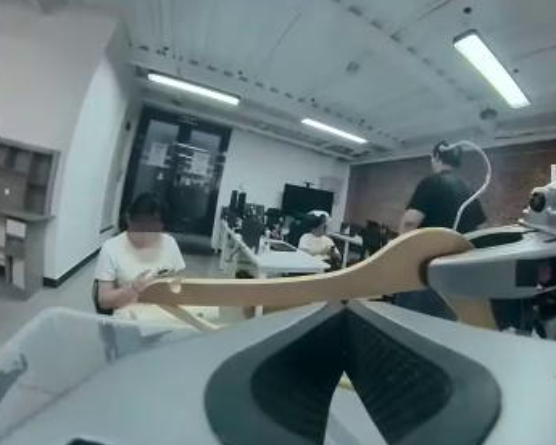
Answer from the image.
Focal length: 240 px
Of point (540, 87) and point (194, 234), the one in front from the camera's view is point (540, 87).
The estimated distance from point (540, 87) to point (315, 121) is 3.06 meters.
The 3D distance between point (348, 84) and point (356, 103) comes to 0.55 meters.
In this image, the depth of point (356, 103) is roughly 3.20 meters.
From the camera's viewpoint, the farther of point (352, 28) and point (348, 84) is point (348, 84).
